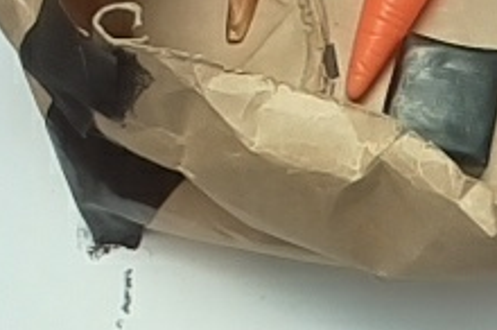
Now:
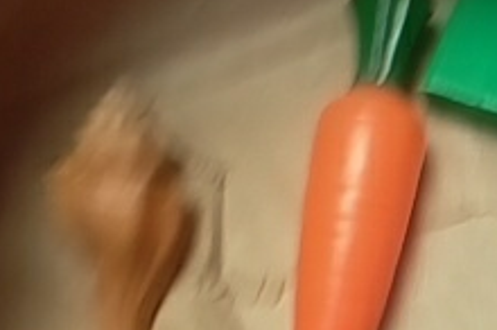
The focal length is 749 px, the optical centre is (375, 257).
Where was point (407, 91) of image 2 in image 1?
out of view
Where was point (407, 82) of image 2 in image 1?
out of view
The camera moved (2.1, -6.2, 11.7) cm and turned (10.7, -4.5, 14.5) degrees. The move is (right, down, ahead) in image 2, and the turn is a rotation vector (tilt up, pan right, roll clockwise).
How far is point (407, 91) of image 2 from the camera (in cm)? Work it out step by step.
In image 1: out of view, so can't triangulate
Depth ≈ 21.6 cm
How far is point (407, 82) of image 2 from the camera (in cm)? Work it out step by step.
In image 1: out of view, so can't triangulate
Depth ≈ 21.7 cm
